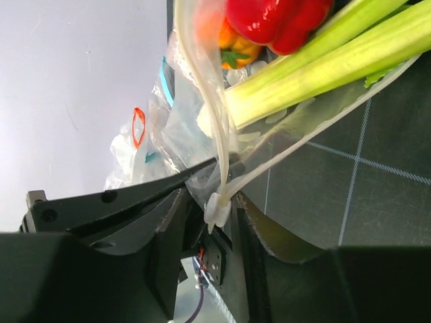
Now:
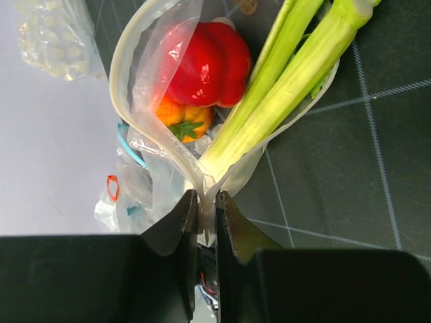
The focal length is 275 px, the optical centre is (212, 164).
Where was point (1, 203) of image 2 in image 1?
[19, 99]
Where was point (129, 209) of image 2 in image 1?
[147, 156]
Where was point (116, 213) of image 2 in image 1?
[134, 159]
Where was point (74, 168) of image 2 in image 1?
[102, 86]
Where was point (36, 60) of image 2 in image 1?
out of view
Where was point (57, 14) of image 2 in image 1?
out of view
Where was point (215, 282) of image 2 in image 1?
[212, 263]
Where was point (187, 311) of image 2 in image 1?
on the gripper
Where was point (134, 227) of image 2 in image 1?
[147, 175]
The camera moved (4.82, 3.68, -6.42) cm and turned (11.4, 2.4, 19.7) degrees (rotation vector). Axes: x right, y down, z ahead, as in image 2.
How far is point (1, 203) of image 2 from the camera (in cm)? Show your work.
Same point in image 1: (19, 99)
Lens distortion: small
Corrected for the turn = (19, 99) rotated by (-11.4, -2.4, -19.7) degrees = (0, 225)
Parallax in y = 225 − 203 = 22 px
Pixels from centre = 225 − 164 = 61 px
Depth = (focal length × move down − pixels from centre × move ahead) / parallax = (275 × 3.68 − 61 × (-6.42)) / 22 = (1012 − (-391.62)) / 22 = 1403.62 / 22 = 63.8 cm
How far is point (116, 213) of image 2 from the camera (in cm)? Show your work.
Same point in image 1: (134, 159)
Lens distortion: small
Corrected for the turn = (134, 159) rotated by (-11.4, -2.4, -19.7) degrees = (132, 243)
Parallax in y = 243 − 213 = 30 px
Pixels from centre = 243 − 164 = 79 px
Depth = (focal length × move down − pixels from centre × move ahead) / parallax = (275 × 3.68 − 79 × (-6.42)) / 30 = (1012 − (-507.18)) / 30 = 1519.18 / 30 = 50.6 cm
